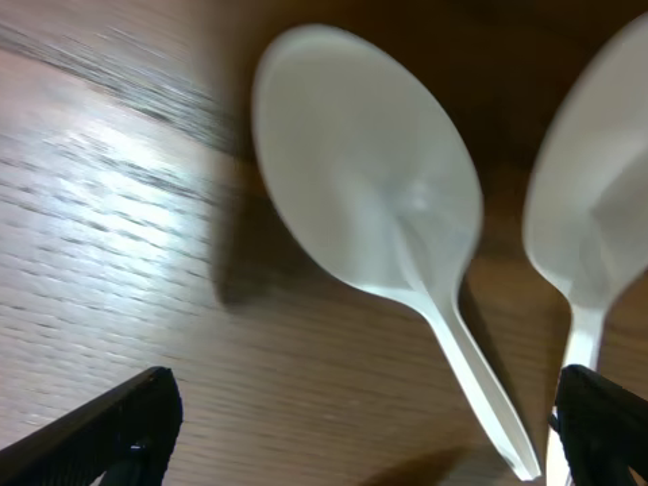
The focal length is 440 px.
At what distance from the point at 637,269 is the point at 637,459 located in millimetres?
56

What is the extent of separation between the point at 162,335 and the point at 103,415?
0.153 ft

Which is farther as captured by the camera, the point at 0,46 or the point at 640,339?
the point at 640,339

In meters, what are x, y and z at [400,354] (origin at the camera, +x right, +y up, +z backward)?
(0.022, -0.031, -0.123)

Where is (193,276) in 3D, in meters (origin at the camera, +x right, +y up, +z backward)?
(-0.031, -0.008, -0.109)

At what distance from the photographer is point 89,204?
0.100 meters

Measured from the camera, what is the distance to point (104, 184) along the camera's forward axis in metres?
0.097

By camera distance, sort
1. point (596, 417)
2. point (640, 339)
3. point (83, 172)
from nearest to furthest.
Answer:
point (596, 417) < point (83, 172) < point (640, 339)

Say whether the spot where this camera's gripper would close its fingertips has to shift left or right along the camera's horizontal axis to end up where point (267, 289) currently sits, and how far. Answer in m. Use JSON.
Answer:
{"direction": "left", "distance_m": 0.021}

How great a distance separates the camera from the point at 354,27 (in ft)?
0.261

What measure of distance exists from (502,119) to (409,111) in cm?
2.0

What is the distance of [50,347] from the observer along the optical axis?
122 mm

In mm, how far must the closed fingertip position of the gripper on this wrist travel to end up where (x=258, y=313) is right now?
36

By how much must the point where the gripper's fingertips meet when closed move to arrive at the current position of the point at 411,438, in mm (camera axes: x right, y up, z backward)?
(21, -30, -47)

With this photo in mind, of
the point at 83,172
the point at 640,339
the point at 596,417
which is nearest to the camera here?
the point at 596,417

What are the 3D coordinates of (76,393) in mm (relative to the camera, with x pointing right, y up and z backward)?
(-71, -43, -132)

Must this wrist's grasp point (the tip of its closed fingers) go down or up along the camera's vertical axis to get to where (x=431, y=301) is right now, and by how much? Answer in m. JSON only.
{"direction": "up", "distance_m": 0.019}

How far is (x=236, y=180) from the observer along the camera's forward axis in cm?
9.6

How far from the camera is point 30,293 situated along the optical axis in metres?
0.113

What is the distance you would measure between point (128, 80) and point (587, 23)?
0.286 ft

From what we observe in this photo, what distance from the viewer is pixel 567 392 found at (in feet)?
0.288

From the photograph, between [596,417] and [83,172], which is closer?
[596,417]

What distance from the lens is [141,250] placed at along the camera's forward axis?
0.106m

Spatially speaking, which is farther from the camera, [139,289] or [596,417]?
[139,289]

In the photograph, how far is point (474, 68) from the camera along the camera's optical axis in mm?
82

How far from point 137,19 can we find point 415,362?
10.5cm

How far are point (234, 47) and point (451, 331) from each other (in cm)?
8.5
